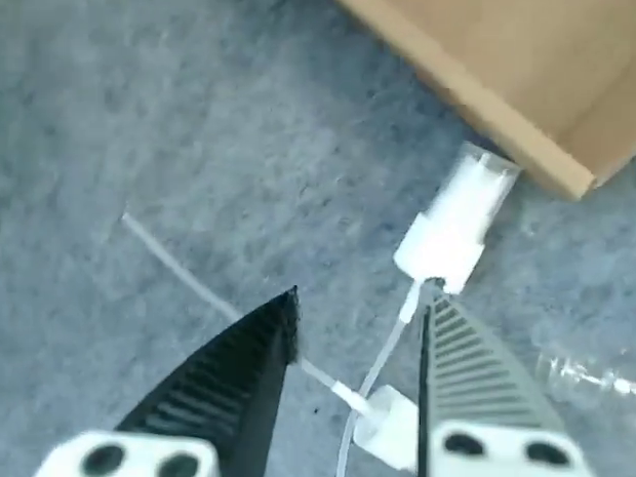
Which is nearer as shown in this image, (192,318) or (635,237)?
(635,237)

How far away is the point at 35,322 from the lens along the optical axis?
18.8 cm

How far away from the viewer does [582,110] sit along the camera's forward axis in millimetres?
133

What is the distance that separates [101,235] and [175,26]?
79 millimetres

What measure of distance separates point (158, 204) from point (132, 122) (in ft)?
0.10

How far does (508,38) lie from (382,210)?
0.06 m

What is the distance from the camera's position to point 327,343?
0.17 m

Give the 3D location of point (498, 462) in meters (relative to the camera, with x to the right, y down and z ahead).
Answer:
(0.027, 0.034, 0.071)

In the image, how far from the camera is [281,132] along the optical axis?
0.15 meters

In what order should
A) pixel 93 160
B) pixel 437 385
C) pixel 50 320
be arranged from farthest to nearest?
pixel 50 320
pixel 93 160
pixel 437 385

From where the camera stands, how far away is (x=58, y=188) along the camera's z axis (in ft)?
0.56

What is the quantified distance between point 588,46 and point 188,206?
0.13 meters

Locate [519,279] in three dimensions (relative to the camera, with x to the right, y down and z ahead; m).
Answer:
(0.065, 0.013, 0.151)

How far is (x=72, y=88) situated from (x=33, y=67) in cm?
1.6

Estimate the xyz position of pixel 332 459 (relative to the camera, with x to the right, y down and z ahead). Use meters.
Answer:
(0.006, 0.086, 0.182)

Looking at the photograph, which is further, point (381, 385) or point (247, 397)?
point (381, 385)

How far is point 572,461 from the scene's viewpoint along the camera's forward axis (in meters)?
0.07

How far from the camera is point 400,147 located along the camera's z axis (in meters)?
0.15

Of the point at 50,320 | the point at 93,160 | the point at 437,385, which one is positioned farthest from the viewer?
the point at 50,320

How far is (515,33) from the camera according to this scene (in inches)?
5.15

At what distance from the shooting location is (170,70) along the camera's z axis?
5.96 inches

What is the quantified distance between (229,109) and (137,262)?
0.07m

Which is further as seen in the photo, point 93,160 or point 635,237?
point 93,160
